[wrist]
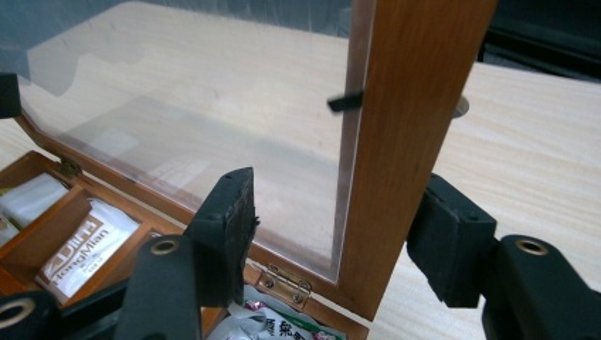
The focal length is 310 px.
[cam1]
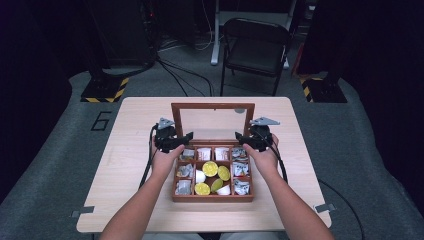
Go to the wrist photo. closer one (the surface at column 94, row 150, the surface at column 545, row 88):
the surface at column 94, row 150
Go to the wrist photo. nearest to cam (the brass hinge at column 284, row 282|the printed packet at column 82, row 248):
the brass hinge
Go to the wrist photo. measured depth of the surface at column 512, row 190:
23.4 centimeters
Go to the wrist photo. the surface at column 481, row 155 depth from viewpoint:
25.8 centimeters
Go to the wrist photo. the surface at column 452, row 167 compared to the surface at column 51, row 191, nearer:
the surface at column 51, row 191
